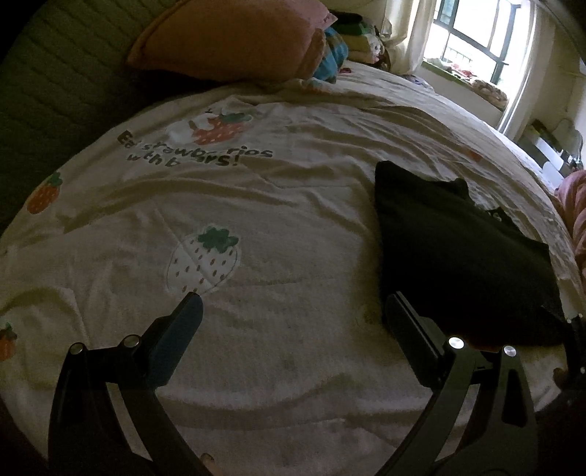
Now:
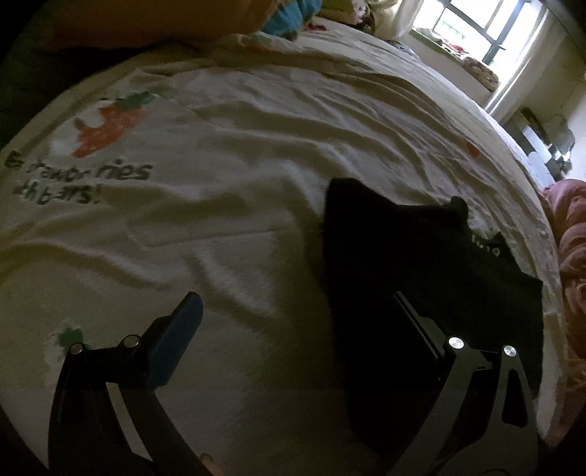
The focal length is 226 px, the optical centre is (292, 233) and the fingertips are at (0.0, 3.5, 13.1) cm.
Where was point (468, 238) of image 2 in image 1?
[472, 204]
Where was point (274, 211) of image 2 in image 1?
[348, 178]
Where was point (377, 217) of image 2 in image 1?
[405, 181]
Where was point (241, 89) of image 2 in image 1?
[310, 117]
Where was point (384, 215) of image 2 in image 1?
[410, 182]
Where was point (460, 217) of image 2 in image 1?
[460, 187]
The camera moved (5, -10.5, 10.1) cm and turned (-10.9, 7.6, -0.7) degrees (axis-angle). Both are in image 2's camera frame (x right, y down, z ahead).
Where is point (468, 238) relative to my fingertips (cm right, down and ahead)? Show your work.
Same point in image 1: (472, 204)
Lens distortion: too large to triangulate
Estimated depth ≈ 19.5 cm
Right of the camera ≈ 19.7 cm
Down from the camera ≈ 0.6 cm
From the fingertips = (right, down, depth) − fingertips = (19.7, 0.6, 19.5) − (0.0, 3.5, 13.1) = (19.7, -2.9, 6.4) cm
Would closing now pinch that exact spot? no
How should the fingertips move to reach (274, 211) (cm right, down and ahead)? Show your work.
Same point in image 1: (348, 178)
Lens distortion: small
Without the rotation = (348, 178) rotated by (10.9, -7.6, 0.7) degrees = (321, 132)
Shift in y = 132 − 211 = -79 px
Pixels from centre = 132 − 233 = -101 px
Depth = (focal length × move down − pixels from centre × move ahead) / shift = (226 × (-10.5) − (-101) × 10.1) / (-79) = (-2373 − (-1020.1)) / (-79) = -1352.9 / (-79) = 17.1 cm
Right of the camera = (x − centre x) × depth / focal length = (274 − 292) × 17.1 / 226 = -1.4 cm
Down from the camera = (y − centre y) × depth / focal length = (211 − 233) × 17.1 / 226 = -1.7 cm
From the fingertips = (right, down, depth) − fingertips = (-1.4, -1.7, 17.1) − (0.0, 3.5, 13.1) = (-1.4, -5.2, 4.0) cm
Would closing now pinch that exact spot? no
